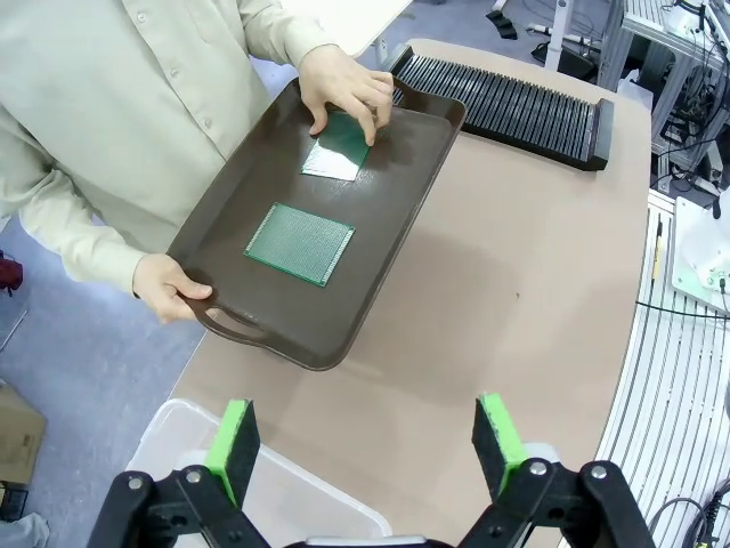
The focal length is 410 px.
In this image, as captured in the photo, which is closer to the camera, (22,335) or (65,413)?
(65,413)

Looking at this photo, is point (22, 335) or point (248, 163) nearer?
point (248, 163)

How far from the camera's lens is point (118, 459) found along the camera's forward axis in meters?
1.320

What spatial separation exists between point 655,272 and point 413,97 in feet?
1.964

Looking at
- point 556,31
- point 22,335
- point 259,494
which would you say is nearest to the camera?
point 259,494

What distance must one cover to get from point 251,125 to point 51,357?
1731 millimetres

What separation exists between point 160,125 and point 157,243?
21.3cm

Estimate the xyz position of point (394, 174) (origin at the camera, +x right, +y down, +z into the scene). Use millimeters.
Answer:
(36, -130, 497)

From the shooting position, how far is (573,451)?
468mm

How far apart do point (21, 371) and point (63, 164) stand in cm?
183.8

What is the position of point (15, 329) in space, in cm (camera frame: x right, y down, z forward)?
(-189.0, 26.7, 164.3)

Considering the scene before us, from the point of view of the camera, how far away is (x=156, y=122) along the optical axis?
0.455m

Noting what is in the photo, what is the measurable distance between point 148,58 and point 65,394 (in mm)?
1695

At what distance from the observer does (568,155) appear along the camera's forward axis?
0.641 m

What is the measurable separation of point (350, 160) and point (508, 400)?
0.378m

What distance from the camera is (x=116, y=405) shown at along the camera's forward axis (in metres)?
1.416

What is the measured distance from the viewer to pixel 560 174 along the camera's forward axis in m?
0.654

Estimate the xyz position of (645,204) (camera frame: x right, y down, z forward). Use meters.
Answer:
(0.501, -0.134, 0.610)

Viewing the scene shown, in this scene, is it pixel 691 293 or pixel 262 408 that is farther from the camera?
pixel 691 293

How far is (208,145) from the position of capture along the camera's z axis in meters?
0.537

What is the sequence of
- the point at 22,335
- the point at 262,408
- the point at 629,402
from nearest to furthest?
the point at 262,408
the point at 629,402
the point at 22,335

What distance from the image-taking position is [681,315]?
0.644 m

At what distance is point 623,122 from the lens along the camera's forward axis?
69.3 cm
